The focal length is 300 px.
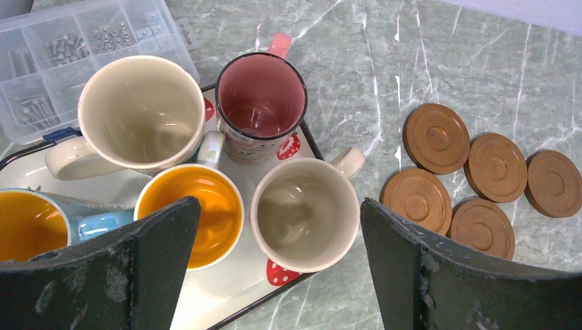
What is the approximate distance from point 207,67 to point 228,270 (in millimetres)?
262

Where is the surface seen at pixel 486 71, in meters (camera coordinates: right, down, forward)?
(0.335, -0.162, 0.501)

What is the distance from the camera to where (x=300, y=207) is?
36.8 cm

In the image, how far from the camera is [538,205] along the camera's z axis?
18.01 inches

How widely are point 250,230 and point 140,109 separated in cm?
18.3

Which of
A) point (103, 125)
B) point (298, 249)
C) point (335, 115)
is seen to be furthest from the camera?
point (335, 115)

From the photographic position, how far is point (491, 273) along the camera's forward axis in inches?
2.16

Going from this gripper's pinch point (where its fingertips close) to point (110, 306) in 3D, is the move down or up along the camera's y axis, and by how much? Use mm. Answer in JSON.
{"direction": "down", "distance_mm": 19}

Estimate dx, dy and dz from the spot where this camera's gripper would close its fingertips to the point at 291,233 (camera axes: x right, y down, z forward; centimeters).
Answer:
(0.7, 6.4, 21.7)

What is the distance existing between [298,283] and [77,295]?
0.319 metres

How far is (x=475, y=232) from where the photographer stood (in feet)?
1.406

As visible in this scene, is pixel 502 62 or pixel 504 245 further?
pixel 502 62

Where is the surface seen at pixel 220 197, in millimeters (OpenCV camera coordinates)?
(-82, 36, 350)

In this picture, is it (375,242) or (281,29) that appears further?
(281,29)

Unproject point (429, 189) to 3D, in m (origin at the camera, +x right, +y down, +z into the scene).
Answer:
(0.199, 0.032, 0.423)

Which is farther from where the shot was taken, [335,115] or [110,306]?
[335,115]

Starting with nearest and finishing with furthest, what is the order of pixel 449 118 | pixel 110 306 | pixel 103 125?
pixel 110 306 → pixel 103 125 → pixel 449 118

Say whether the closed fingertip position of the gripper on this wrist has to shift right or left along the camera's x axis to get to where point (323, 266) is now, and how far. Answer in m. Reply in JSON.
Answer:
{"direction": "right", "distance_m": 0.033}

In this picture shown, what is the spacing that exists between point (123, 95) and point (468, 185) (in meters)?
0.469

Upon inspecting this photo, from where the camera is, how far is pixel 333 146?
1.357ft

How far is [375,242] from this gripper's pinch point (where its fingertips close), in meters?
0.051

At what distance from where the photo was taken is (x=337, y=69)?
439 mm

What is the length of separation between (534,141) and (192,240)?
0.583 meters

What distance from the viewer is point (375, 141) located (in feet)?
1.410

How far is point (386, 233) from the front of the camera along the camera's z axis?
0.110m

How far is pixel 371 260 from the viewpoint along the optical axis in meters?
0.130

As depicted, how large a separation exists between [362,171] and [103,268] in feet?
1.225
